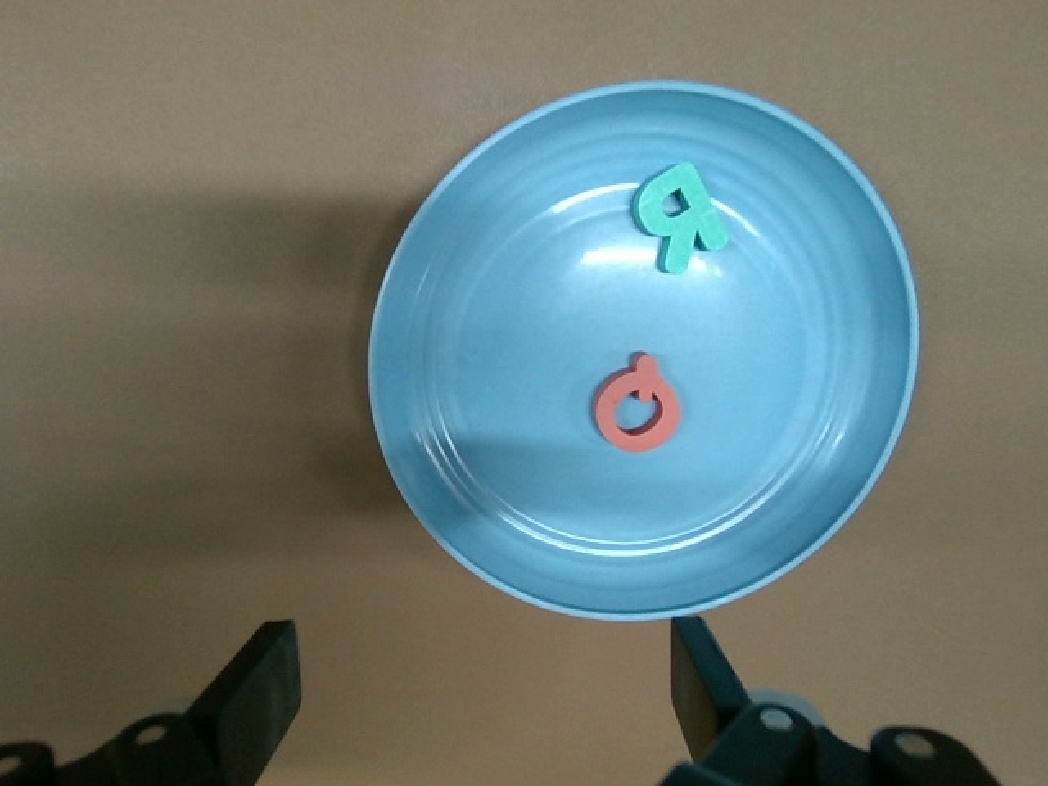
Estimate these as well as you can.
For the blue plate, the width is 19.3 cm.
In camera coordinates, the blue plate has a depth of 23.5 cm.
